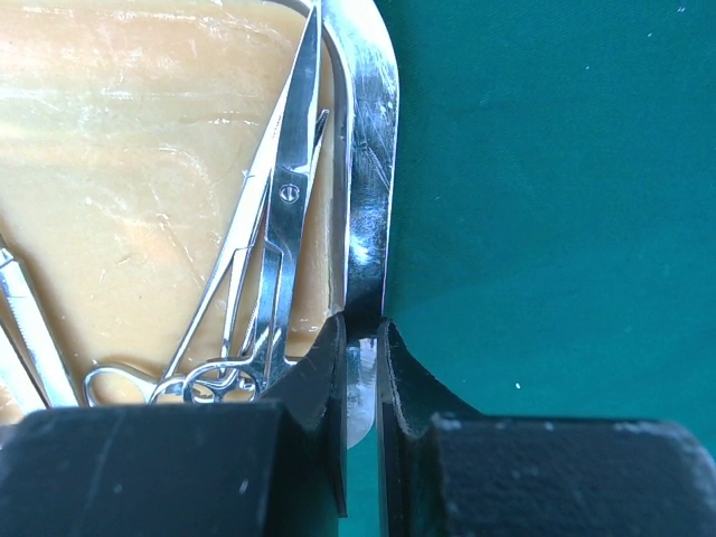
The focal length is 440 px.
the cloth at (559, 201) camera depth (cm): 13.7
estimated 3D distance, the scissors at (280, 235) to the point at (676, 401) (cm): 18.5
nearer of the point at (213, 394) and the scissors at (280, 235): scissors at (280, 235)
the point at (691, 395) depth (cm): 19.0
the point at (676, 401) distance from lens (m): 0.192
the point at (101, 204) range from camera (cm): 12.7
